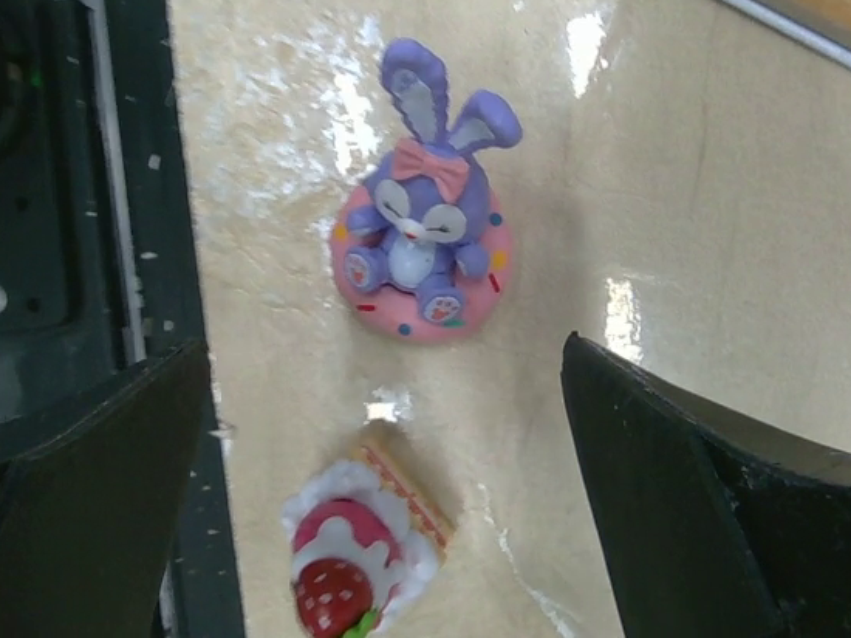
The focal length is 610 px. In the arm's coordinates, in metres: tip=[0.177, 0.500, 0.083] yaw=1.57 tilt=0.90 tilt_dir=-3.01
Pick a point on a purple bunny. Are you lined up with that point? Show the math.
Purple bunny: pixel (429, 188)
Going straight down, the gripper lands at: (412, 332)
Error right in the image ≈ 0.009 m
Error up in the image ≈ 0.043 m
Image right, in the arm's axes = (cos(yaw), sin(yaw)) = (cos(1.57), sin(1.57)) = (0.001, 1.000)
Image up, in the arm's axes = (-sin(yaw), cos(yaw)) = (-1.000, 0.001)
Move = error right × image right + error up × image up = 0.009 × (0.001, 1.000) + 0.043 × (-1.000, 0.001) = (-0.043, 0.009) m
Goal = tip + move = (0.177, 0.500) + (-0.043, 0.009) = (0.134, 0.509) m
Length of the move = √((-0.043)² + 0.009²) = 0.044 m
Lined up (within 0.02 m)? 0.044 ≥ 0.02, so no
